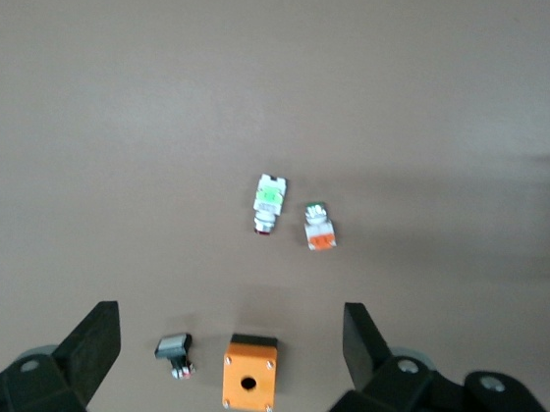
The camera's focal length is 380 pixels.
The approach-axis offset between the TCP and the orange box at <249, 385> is 0.344 m.
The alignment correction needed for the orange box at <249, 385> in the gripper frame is 0.002 m to the right and 0.255 m down.
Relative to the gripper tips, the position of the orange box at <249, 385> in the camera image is lower.
